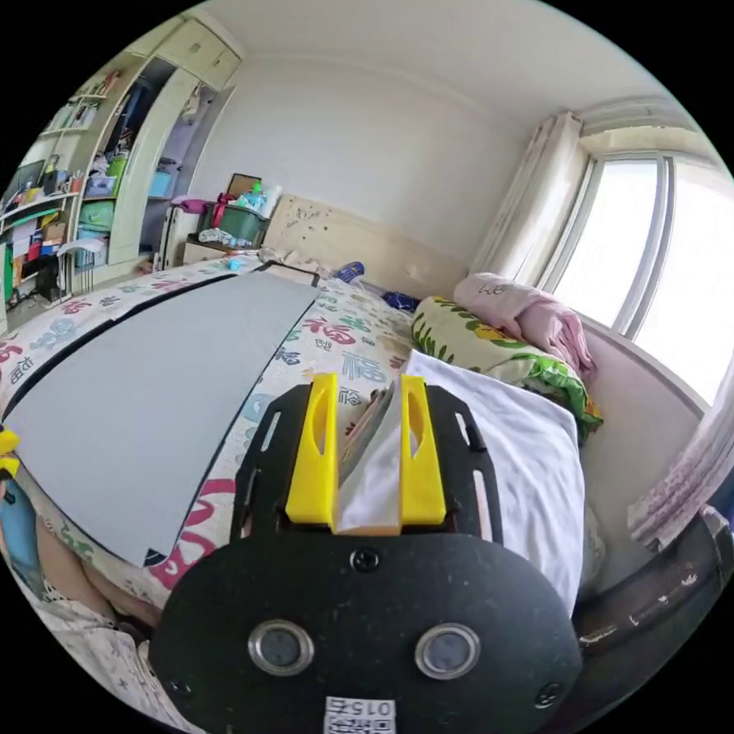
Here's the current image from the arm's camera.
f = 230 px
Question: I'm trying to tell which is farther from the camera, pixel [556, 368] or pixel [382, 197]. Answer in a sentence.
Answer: Seen from the camera, of pixel [556, 368] and pixel [382, 197] the further one is pixel [382, 197].

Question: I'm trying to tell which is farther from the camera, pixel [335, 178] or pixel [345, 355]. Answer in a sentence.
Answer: Seen from the camera, of pixel [335, 178] and pixel [345, 355] the further one is pixel [335, 178].

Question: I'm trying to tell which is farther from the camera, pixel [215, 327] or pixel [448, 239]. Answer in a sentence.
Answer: Seen from the camera, of pixel [215, 327] and pixel [448, 239] the further one is pixel [448, 239].

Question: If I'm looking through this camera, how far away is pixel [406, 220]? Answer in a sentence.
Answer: Relative to the camera, pixel [406, 220] sits at a depth of 2.5 m.

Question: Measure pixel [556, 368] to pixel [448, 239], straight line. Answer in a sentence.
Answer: The estimated distance from pixel [448, 239] to pixel [556, 368] is 2.5 m.

